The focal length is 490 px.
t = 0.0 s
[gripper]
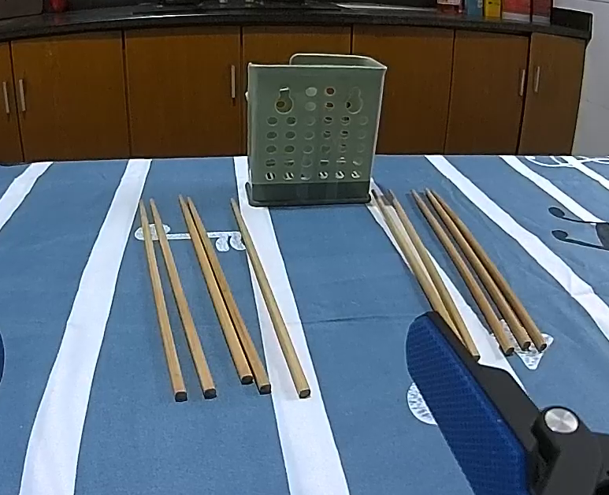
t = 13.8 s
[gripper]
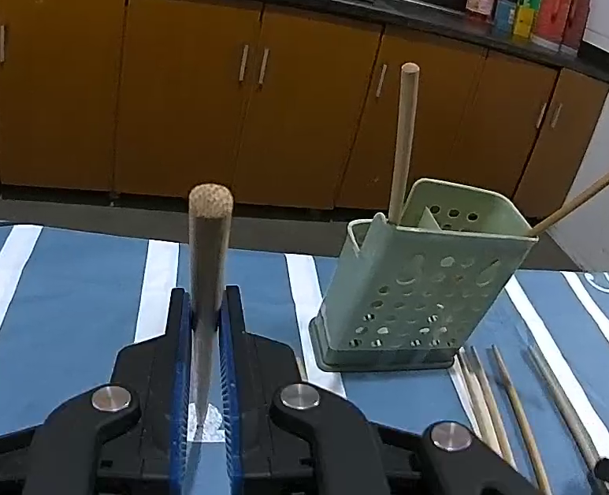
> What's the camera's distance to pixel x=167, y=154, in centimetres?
145.6
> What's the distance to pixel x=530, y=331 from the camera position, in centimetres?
49.2
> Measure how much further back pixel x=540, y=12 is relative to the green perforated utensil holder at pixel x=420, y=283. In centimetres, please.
142.3
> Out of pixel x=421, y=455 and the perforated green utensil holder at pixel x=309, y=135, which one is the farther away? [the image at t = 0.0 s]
perforated green utensil holder at pixel x=309, y=135
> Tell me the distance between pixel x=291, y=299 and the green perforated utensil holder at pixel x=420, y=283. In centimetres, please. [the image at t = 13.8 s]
13.9
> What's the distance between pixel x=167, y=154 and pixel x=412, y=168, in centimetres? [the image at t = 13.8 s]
86.5
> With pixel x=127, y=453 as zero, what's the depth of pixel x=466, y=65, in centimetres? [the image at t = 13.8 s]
145.9
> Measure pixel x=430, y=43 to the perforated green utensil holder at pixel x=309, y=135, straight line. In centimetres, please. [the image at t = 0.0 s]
140.1
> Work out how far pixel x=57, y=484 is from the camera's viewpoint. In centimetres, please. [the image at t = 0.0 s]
19.9
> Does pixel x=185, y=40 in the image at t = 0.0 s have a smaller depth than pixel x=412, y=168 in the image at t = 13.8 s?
Yes.
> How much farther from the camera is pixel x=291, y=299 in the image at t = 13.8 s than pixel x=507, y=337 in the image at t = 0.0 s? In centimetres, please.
11.5
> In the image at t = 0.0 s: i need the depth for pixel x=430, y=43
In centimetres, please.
163.7
